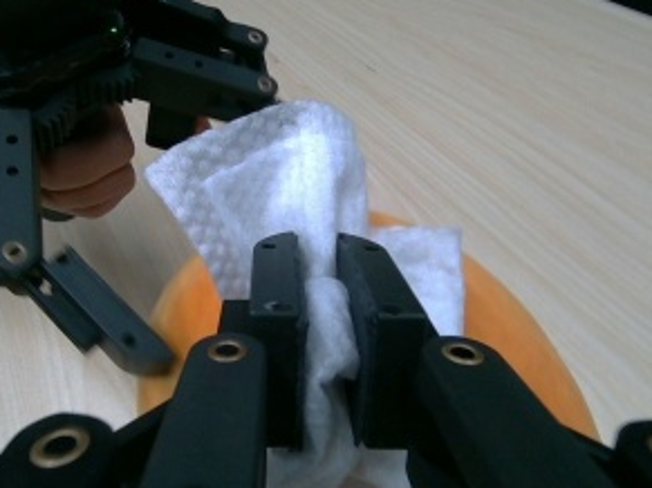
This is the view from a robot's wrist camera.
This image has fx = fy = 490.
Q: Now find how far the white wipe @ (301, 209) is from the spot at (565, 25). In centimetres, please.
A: Approximately 44.1 cm.
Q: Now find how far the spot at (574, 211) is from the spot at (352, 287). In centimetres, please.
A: Approximately 25.0 cm.
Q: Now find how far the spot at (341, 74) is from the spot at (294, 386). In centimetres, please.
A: Approximately 35.4 cm.
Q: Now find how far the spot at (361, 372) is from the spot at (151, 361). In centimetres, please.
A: Approximately 6.5 cm.
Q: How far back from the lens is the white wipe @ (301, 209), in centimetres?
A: I'd estimate 11.0 cm.
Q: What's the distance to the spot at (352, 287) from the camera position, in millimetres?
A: Around 90 mm.
